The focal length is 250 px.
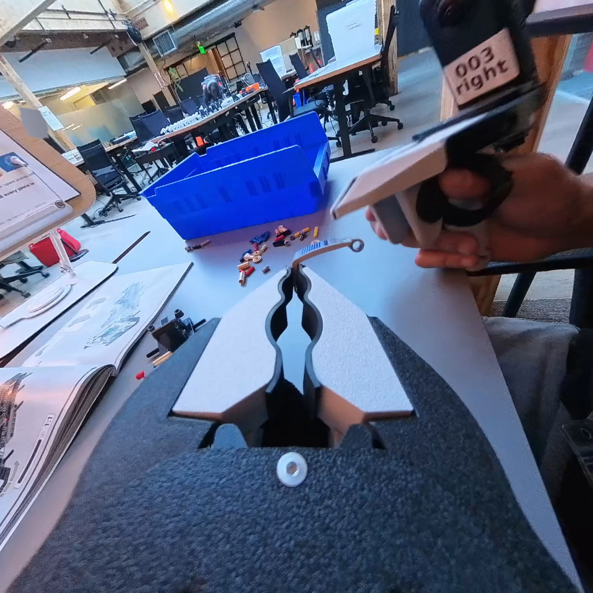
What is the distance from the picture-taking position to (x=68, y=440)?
0.222m

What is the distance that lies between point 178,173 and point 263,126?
5258mm

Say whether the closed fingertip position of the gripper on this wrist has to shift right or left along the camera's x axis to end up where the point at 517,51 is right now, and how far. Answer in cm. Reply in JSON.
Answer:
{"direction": "right", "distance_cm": 13.9}

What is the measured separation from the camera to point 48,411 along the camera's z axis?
0.755 feet

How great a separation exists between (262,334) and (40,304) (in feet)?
1.828

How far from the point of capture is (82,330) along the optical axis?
35.1cm

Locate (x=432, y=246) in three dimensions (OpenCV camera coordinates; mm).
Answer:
(112, -41, 204)

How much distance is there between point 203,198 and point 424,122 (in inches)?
134.89

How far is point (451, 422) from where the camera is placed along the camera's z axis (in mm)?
62

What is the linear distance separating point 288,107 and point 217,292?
10.654ft

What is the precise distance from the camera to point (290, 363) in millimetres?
213

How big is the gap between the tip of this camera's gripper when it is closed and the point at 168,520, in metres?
0.124

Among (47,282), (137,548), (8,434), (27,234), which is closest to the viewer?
(137,548)

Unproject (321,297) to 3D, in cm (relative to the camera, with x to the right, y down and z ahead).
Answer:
(1.1, 0.0, 10.8)

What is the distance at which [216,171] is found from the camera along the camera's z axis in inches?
14.23

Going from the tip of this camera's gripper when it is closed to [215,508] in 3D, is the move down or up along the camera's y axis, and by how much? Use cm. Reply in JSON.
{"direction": "down", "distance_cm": 5.2}

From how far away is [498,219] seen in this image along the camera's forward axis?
0.624ft

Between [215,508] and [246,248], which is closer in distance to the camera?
[215,508]

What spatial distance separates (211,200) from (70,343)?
0.282m

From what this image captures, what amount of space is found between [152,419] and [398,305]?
0.676 ft

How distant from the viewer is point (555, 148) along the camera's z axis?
1.640 meters

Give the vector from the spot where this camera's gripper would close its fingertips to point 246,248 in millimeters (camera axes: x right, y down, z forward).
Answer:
(-78, -60, 231)

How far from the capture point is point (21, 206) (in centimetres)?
36.3

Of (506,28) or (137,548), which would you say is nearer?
(137,548)

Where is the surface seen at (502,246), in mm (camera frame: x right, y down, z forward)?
(169, -41, 205)

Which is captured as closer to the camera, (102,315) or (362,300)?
(362,300)

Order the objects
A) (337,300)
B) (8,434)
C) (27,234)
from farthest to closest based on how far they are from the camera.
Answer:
(27,234), (8,434), (337,300)
